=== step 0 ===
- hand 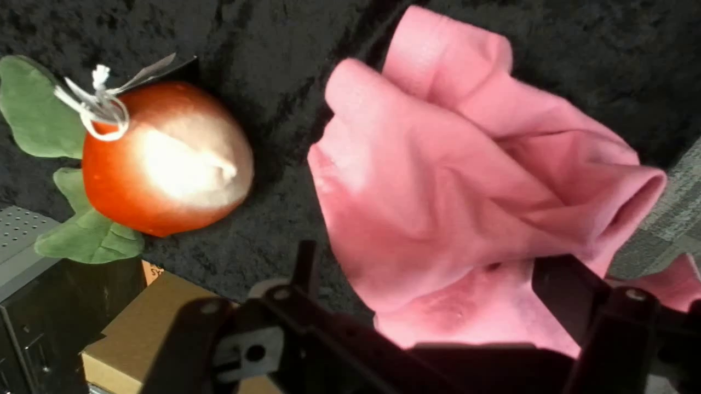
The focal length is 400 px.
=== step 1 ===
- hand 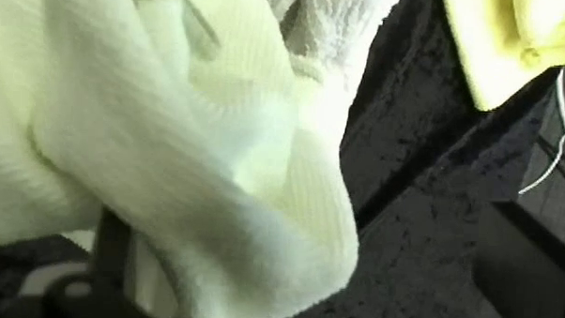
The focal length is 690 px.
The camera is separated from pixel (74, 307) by 109 mm.
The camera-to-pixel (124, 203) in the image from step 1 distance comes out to 142 mm.
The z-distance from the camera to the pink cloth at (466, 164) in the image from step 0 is 150 mm.
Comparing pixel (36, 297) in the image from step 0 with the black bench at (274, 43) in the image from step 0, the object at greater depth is pixel (36, 297) in the image from step 0.
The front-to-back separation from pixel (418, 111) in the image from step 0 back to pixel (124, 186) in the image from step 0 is 31 mm.
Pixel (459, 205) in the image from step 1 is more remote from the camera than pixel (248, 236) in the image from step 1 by 375 mm.
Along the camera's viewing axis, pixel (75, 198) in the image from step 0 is 288 mm out.
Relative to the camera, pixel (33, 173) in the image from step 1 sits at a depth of 147 mm.
